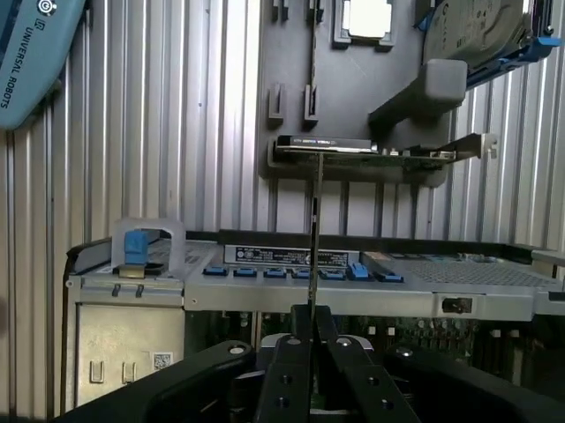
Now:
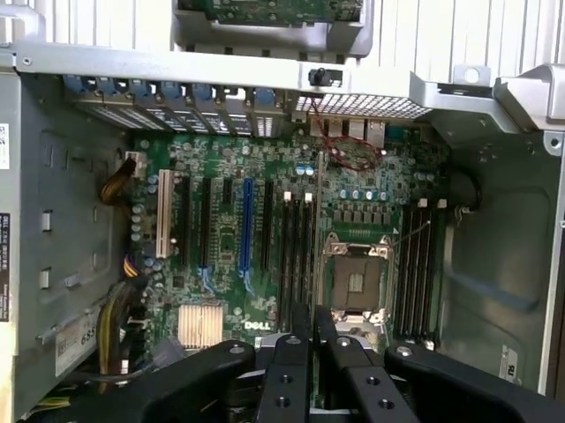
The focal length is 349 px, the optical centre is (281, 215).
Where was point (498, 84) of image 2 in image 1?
out of view
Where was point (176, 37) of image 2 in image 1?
[260, 172]
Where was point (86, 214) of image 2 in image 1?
hidden
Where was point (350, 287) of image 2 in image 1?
hidden
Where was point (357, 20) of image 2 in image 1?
[438, 167]
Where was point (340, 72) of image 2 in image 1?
[470, 300]
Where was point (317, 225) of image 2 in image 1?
hidden
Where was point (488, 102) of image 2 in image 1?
out of view
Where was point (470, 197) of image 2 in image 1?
[545, 334]
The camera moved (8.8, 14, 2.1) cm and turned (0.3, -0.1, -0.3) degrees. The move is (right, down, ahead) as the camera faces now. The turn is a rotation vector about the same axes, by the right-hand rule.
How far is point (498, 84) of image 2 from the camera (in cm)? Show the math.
In image 1: out of view, so can't triangulate
Depth ≈ 21.6 cm
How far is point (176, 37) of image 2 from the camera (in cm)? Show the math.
In image 1: (260, 172)
Lens distortion: small
Corrected for the turn = (260, 172) rotated by (-0.3, 0.1, 0.3) degrees = (261, 174)
Disparity in y = 174 − 37 = 137 px
Pixels from centre = 174 − 215 = -41 px
Depth = (focal length × move down − pixels from centre × move ahead) / disparity = (349 × 14 − (-41) × 2.1) / 137 = (4886 − (-86.1)) / 137 = 4972.1 / 137 = 36.3 cm
